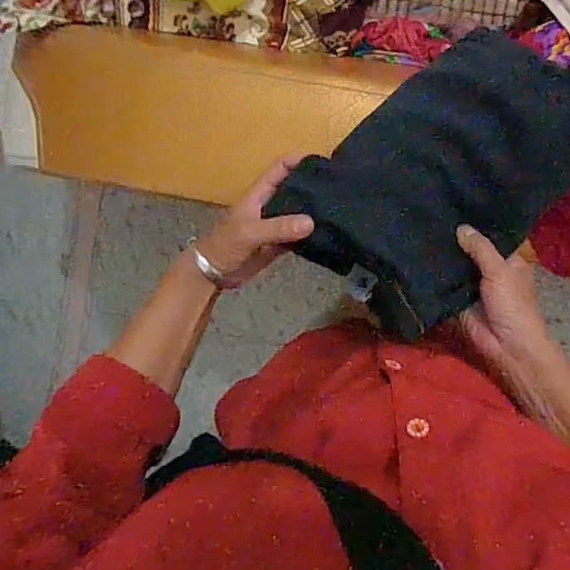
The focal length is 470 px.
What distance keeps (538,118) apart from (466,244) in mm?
153

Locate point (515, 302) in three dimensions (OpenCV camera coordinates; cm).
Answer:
(17.8, 1.2, 34.4)

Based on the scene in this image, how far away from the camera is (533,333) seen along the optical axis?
336mm

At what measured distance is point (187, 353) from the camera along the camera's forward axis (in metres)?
0.413

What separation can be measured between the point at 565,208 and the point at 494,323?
0.502 feet

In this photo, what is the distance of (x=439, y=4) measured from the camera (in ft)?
2.195

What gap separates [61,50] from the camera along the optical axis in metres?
0.525

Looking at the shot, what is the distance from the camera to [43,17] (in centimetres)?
56.2

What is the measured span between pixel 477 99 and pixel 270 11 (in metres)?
0.337

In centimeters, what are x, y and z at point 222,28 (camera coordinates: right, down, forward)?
(-8.1, -34.5, 60.6)

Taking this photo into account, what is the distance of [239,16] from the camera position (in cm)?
59.6

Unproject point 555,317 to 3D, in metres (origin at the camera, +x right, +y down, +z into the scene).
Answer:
(0.661, 0.076, 1.084)

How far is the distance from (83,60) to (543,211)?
51.2cm

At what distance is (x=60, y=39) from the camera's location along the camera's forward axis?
0.524 meters

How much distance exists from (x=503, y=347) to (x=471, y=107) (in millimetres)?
229

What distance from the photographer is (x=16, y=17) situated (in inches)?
21.48

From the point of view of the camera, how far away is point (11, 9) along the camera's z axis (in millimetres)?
563

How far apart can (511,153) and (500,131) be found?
2.3 centimetres
